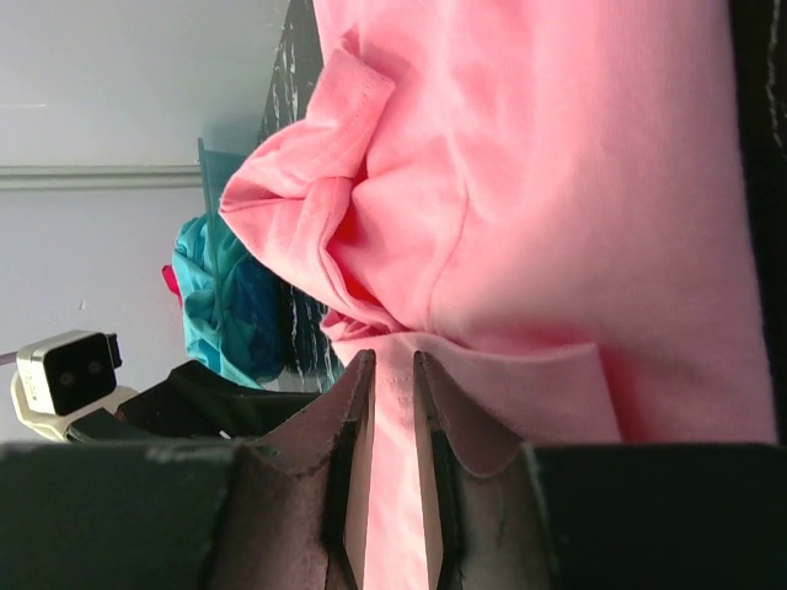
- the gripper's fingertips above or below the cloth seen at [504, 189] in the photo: below
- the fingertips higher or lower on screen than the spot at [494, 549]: higher
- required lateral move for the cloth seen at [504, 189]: right
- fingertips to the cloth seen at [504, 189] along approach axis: 0.013 m
